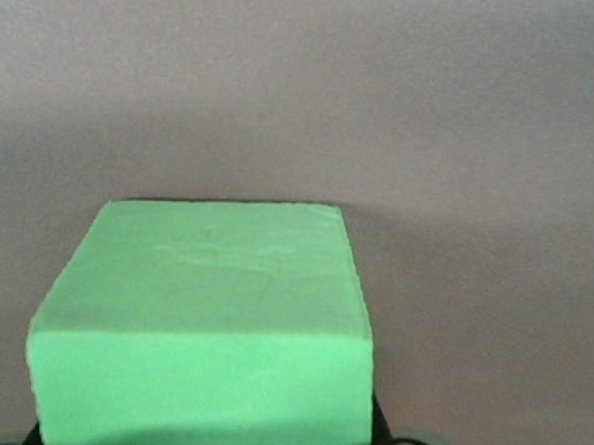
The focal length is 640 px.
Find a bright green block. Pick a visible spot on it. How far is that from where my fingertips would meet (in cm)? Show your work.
Where the fingertips would meet: pixel (220, 388), depth ≈ 16.4 cm
Bright green block: pixel (198, 350), depth ≈ 10.4 cm
Ahead = object depth − fingertip depth = 10.4 − 16.4 = -6.0 cm
Right of the fingertips ≈ 0.0 cm
Down from the fingertips ≈ -2.8 cm
Straight-line distance = √(ahead² + right² + down²) = √((-6.0)² + 0.0² + (-2.8)²) = 6.6 cm
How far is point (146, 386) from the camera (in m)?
0.106
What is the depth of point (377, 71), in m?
0.160
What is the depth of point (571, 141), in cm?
16.3
